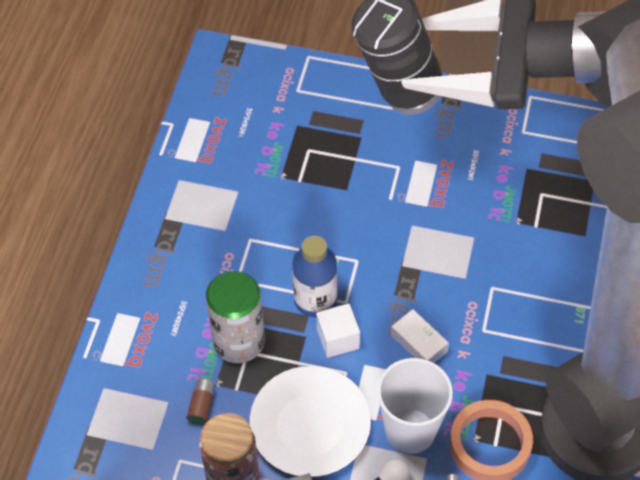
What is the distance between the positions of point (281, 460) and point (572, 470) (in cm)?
34.4

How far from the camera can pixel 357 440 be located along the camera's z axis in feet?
5.36

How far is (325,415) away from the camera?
1665 millimetres

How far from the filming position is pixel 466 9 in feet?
5.25

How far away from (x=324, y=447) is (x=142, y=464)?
0.22m

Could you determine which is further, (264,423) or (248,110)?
(248,110)

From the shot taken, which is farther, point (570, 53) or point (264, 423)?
point (264, 423)

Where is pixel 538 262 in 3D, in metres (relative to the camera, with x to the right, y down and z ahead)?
(0.287, 0.030, 1.786)

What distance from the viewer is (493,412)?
1.66m

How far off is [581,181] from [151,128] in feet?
3.87

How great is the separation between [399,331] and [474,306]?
11.4 centimetres

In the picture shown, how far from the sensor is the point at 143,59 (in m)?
2.89

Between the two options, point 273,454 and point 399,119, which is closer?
point 273,454

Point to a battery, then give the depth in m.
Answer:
(201, 402), 1.651 m

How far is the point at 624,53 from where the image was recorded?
4.560ft

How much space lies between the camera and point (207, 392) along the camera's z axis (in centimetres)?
166.0

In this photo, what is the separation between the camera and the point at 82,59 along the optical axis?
2893 millimetres

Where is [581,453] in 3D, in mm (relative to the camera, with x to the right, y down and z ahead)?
(308, 251, 1602)

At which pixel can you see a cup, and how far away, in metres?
(413,403), 1.657 metres
